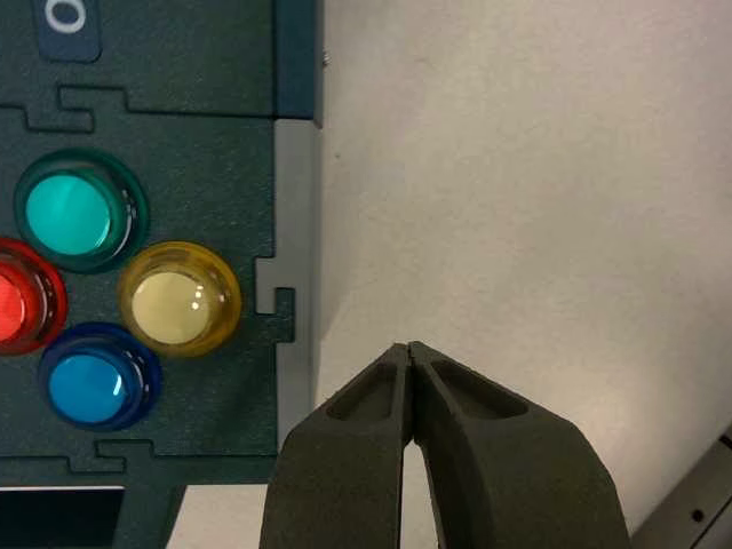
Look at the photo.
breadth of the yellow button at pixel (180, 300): 3.2 centimeters
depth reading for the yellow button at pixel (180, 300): 13.0 centimeters
